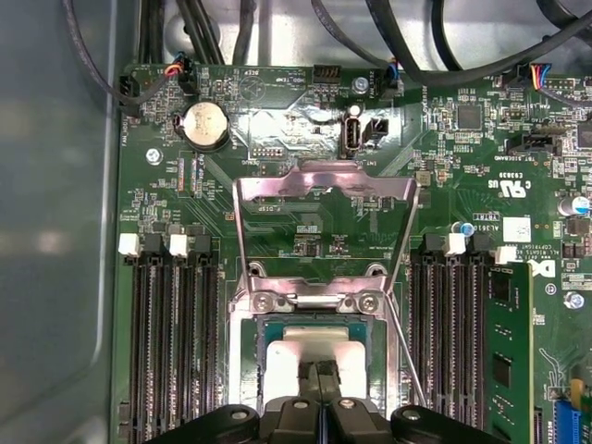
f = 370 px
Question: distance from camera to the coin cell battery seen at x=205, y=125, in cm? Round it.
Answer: about 16 centimetres

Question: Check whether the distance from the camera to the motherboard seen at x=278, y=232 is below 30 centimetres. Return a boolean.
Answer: true

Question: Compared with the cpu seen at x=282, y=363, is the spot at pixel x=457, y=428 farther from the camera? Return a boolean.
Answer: false

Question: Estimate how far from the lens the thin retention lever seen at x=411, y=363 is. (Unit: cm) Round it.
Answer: about 16 centimetres

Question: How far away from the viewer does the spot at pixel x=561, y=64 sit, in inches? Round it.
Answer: about 7 inches

